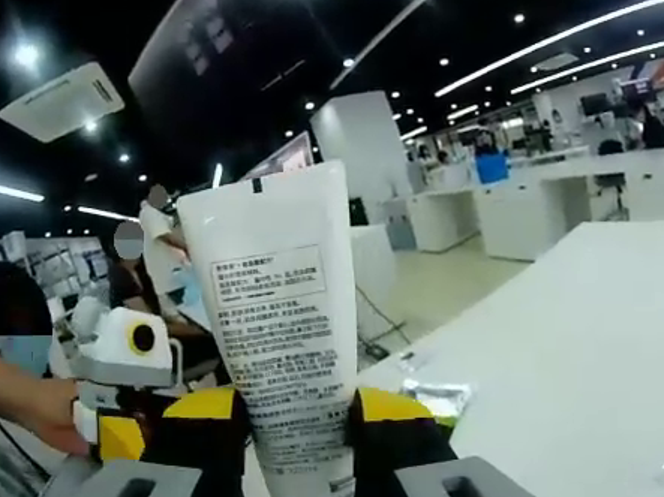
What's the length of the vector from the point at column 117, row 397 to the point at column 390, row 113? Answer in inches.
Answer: approx. 196.6 in
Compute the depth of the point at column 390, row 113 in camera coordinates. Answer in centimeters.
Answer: approx. 452.5 cm
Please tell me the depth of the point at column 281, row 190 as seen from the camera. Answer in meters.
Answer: approx. 0.094 m
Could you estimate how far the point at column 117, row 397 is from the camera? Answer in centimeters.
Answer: approx. 16.8 cm
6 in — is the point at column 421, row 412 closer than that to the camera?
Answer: yes
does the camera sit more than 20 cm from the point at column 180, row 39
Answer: yes
